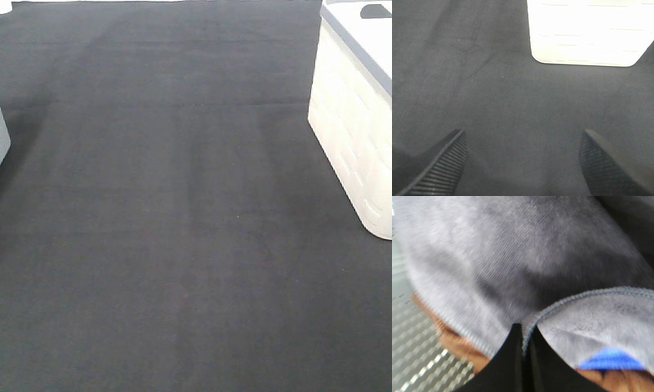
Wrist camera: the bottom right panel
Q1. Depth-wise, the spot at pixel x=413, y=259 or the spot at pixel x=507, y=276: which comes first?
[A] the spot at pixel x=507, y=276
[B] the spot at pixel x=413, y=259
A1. A

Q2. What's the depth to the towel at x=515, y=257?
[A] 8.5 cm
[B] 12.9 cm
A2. B

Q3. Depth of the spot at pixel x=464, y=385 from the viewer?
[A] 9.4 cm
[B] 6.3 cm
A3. B

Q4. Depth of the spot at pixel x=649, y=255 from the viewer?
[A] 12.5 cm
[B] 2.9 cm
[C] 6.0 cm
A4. A

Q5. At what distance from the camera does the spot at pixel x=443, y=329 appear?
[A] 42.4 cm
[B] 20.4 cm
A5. B

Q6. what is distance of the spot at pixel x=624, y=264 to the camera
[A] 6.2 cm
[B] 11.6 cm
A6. B

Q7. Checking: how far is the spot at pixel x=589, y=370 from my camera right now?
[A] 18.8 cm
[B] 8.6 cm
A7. A

